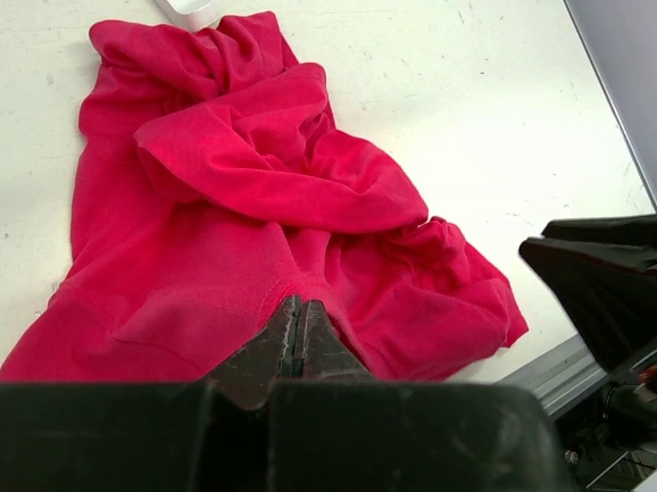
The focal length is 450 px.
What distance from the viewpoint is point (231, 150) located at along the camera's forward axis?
280mm

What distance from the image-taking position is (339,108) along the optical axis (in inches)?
16.24

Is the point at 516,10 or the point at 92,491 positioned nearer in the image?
the point at 92,491

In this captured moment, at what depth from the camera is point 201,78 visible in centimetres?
31.4

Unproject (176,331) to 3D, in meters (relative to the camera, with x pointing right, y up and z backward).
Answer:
(-0.088, -0.050, -0.256)

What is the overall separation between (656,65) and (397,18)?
1.206 feet

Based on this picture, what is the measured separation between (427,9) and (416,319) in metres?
0.348

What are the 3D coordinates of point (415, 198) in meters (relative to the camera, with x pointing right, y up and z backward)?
(0.066, 0.036, -0.341)

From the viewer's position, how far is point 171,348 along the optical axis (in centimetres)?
25.9

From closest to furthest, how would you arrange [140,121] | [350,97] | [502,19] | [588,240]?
[588,240], [140,121], [350,97], [502,19]

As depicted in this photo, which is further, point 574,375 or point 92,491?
point 574,375

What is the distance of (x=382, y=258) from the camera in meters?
0.357

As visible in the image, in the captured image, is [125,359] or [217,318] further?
[125,359]

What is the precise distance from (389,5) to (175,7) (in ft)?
0.738

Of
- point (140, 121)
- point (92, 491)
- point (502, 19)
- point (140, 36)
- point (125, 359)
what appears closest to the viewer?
point (92, 491)

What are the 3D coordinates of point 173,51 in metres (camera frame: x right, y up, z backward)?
(-0.105, 0.131, -0.301)

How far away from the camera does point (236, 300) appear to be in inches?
9.61

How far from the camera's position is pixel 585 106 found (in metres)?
0.557

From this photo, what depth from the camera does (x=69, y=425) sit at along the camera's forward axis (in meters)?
0.032

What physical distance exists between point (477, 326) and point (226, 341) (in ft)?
0.647

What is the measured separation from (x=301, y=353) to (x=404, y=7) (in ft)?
1.555

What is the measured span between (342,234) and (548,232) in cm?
13.8

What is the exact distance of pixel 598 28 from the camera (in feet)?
2.038
